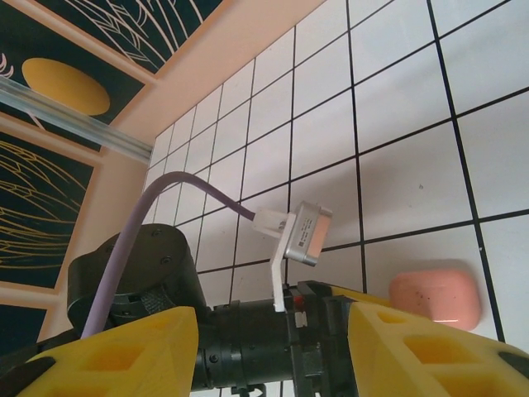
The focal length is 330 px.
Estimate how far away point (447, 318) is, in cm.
22.7
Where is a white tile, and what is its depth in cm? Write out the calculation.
Location: (414, 190)
Edge pixels: (362, 190), (461, 170)
Apparent size = √((461 - 362)² + (190 - 170)²) = 101 px
True size ≈ 9.2 cm
Distance from the camera = focal length × true size / apparent size = 330 × 9.2 / 101 = 30.1 cm
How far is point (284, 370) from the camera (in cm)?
19.3
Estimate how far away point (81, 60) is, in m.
0.657
